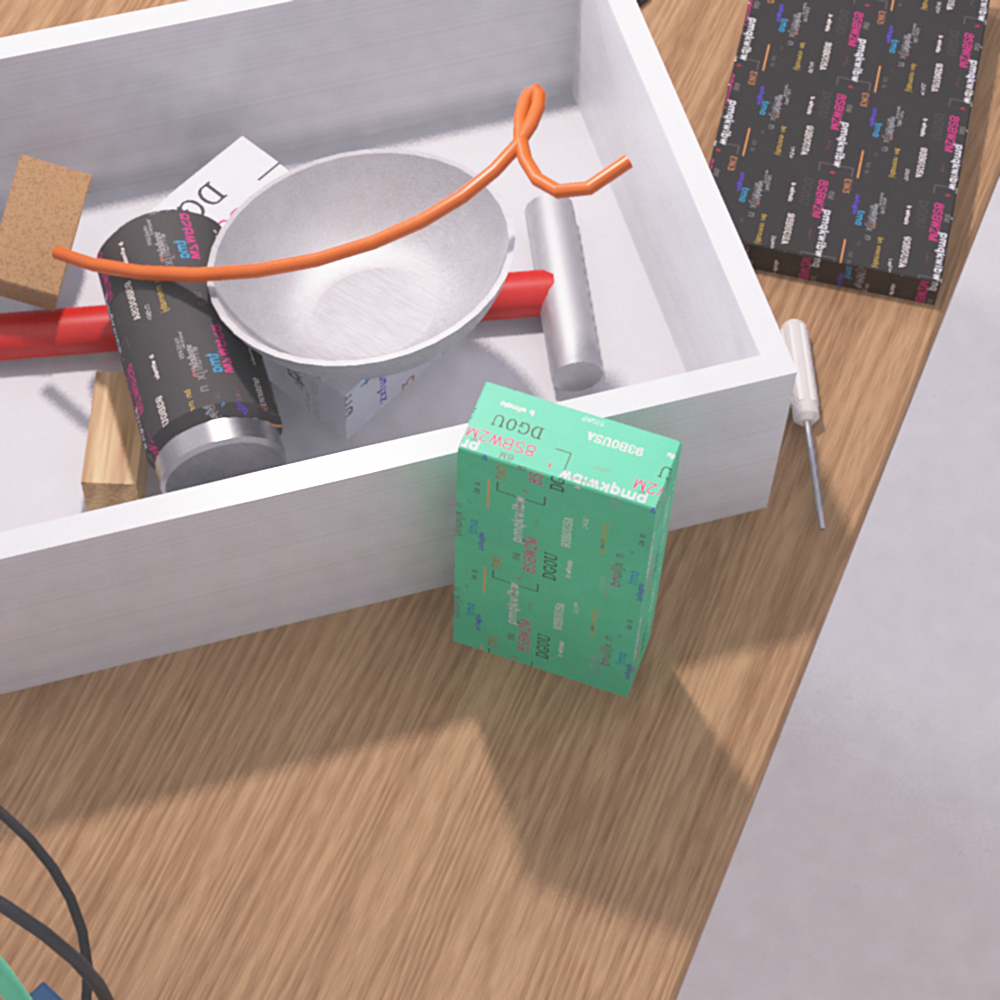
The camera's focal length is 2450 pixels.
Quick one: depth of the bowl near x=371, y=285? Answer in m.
1.21 m
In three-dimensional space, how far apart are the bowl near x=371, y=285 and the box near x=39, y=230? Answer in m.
0.17 m
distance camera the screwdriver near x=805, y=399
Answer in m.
1.26 m
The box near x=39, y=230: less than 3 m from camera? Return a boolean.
true
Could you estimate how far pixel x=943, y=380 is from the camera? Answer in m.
2.11 m
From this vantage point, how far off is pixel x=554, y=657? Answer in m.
1.17 m
